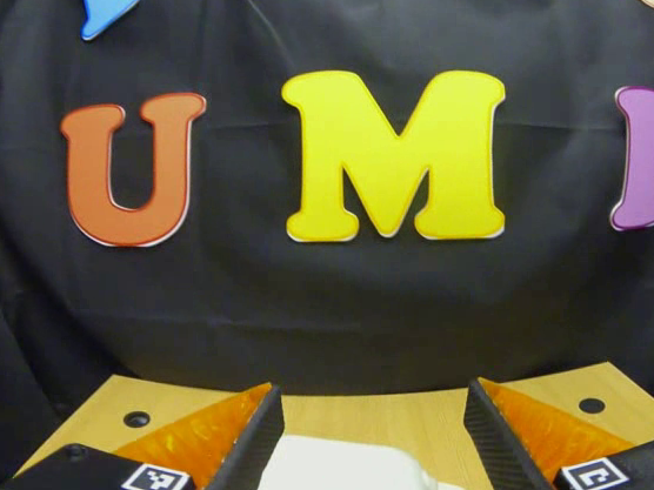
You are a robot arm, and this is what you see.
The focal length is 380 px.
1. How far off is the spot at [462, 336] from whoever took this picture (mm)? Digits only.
596
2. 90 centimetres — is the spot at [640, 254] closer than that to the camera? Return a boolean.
true
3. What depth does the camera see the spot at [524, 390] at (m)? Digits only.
0.577
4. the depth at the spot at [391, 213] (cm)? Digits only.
55.5
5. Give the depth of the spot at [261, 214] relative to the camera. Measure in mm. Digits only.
580
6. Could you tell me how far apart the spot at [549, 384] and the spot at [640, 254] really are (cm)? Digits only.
33.9
